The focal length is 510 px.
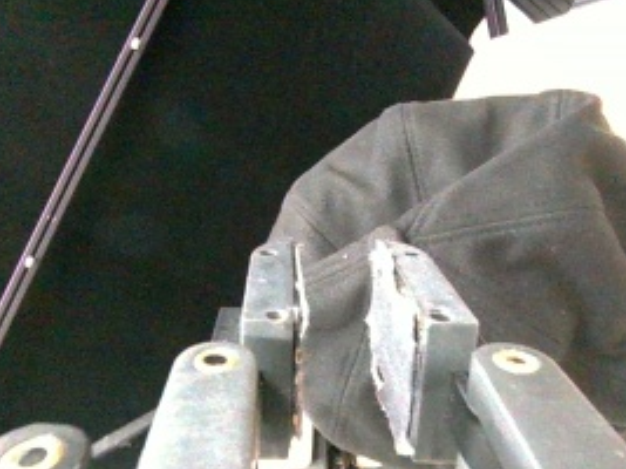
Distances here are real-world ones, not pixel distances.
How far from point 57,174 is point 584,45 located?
3.158ft

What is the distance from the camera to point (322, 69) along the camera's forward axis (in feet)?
4.05

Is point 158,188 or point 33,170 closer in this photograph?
point 33,170

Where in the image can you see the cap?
(519,238)

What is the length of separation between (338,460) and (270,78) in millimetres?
1009

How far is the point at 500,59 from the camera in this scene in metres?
0.64

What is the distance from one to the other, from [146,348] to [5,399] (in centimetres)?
32.2

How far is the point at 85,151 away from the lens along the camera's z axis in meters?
1.04

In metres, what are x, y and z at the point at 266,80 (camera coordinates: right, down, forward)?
(-0.110, -0.356, 1.190)

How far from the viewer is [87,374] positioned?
115.3 centimetres

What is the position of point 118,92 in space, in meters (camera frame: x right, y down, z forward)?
(-0.405, -0.295, 1.047)

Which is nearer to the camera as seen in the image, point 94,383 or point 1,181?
point 1,181

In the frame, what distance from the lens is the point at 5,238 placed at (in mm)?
1032

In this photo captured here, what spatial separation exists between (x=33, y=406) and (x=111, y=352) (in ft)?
0.68

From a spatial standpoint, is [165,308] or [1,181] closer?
[1,181]

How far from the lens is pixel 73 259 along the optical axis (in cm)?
109.7

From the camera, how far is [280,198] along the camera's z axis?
124.8cm

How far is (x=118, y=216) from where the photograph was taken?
1116 millimetres
